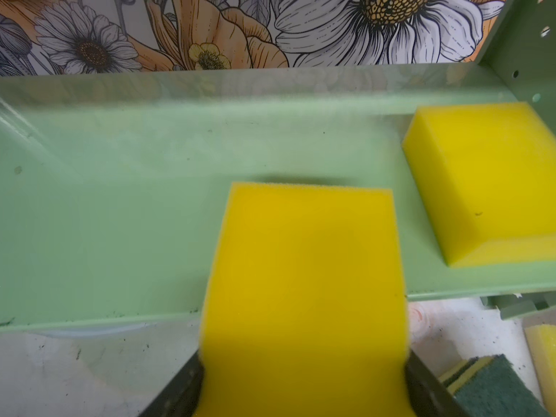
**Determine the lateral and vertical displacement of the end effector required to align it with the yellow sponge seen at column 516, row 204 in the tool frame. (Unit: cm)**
9.9 cm right, then 3.9 cm up

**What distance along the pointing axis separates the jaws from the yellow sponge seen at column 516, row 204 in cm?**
Approximately 3.8 cm

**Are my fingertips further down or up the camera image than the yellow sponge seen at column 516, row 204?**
Down

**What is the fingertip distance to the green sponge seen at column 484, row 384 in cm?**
Approximately 15.5 cm

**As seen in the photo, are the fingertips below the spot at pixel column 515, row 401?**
No

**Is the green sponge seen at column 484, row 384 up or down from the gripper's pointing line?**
Down

